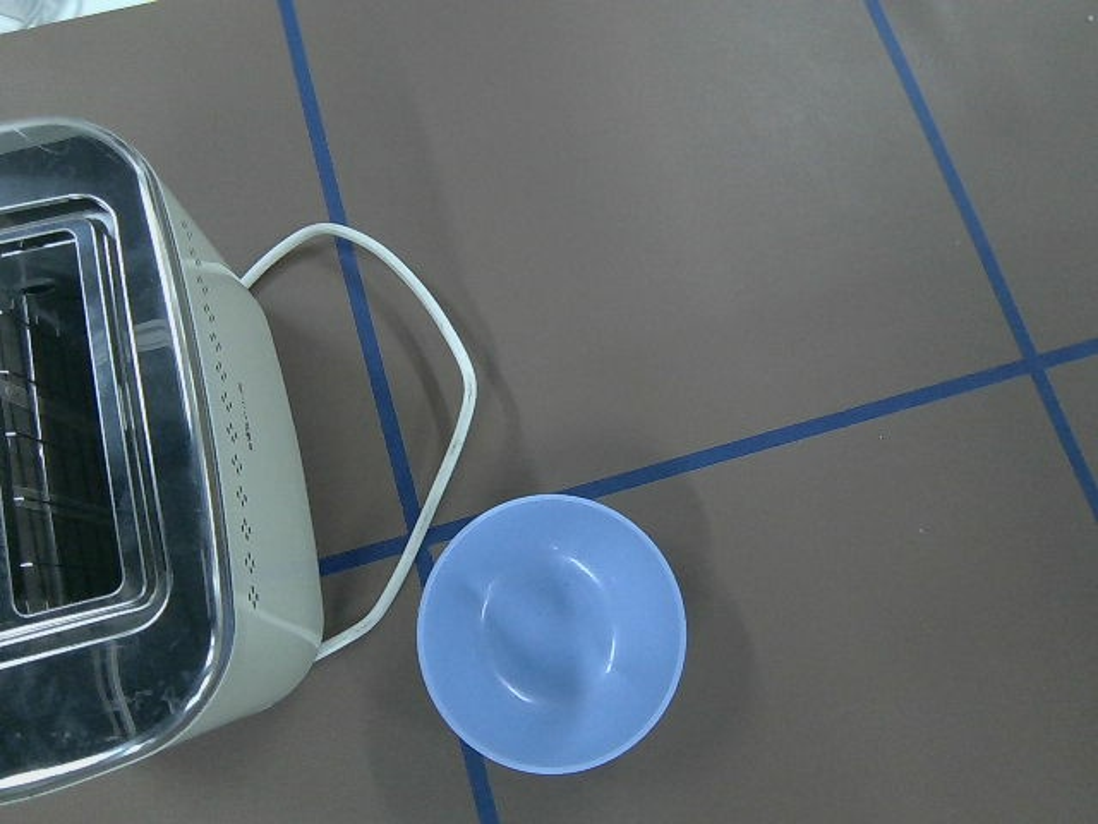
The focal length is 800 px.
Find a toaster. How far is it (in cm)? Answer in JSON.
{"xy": [162, 617], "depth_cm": 27.4}
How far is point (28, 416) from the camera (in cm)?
32.4
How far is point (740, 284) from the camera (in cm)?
51.0
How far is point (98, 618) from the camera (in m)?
0.273
